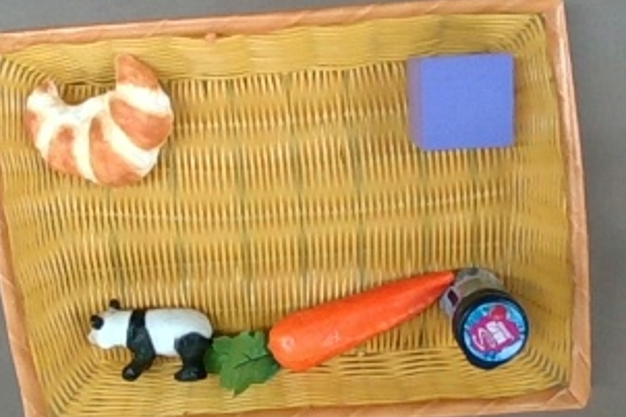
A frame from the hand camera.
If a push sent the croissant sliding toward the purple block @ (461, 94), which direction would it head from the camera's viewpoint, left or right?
right
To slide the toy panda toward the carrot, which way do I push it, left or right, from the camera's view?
right
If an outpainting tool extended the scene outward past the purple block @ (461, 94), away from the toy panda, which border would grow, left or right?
right
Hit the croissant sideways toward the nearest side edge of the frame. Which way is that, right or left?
left
